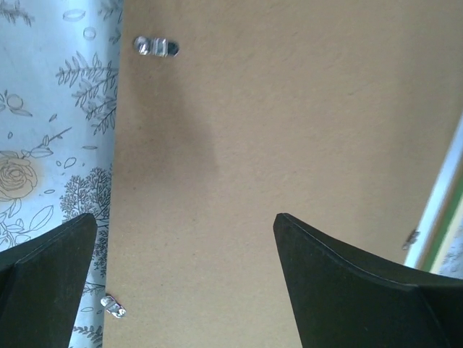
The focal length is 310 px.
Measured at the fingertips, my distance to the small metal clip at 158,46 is 3.5 in.
